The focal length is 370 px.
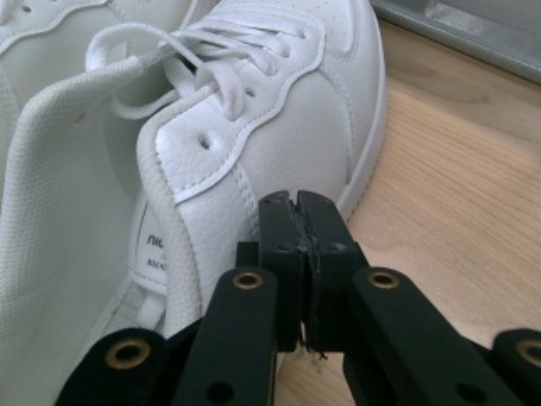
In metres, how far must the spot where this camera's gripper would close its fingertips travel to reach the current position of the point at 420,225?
0.09

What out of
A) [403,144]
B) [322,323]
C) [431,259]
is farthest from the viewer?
[403,144]

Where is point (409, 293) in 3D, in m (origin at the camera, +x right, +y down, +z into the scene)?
(0.026, 0.017, 0.068)

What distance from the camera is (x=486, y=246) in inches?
6.59

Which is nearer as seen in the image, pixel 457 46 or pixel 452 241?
pixel 452 241

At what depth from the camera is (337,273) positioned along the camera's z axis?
0.254ft

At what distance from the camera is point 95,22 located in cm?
19.2

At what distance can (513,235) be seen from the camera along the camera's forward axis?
0.550 feet

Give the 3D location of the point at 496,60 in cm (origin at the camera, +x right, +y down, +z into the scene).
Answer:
(12.6, -8.0, 20.6)

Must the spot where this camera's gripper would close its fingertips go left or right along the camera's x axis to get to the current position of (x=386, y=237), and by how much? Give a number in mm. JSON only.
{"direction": "right", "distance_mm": 49}

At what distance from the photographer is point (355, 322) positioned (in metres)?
0.07

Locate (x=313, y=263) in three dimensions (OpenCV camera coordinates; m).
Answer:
(0.009, 0.013, 0.079)

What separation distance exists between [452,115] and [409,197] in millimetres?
56

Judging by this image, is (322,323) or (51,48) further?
(51,48)

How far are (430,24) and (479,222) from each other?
12.7 centimetres

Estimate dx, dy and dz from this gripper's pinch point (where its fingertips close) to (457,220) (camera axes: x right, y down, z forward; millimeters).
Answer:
(82, 2, 62)

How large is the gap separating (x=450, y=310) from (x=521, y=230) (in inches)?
2.00

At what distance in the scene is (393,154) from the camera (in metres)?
0.20

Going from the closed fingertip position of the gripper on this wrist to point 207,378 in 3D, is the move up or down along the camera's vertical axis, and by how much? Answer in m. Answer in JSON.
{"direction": "down", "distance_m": 0.017}

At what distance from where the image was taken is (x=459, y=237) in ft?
0.56

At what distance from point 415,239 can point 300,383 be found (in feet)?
0.27

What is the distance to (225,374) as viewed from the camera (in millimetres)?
49

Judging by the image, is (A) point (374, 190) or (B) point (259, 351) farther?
(A) point (374, 190)

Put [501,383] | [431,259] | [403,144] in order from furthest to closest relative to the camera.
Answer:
[403,144] > [431,259] > [501,383]

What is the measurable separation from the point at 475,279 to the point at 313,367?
8.1 cm

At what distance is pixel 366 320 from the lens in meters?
0.07

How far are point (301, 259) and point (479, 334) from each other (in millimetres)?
116
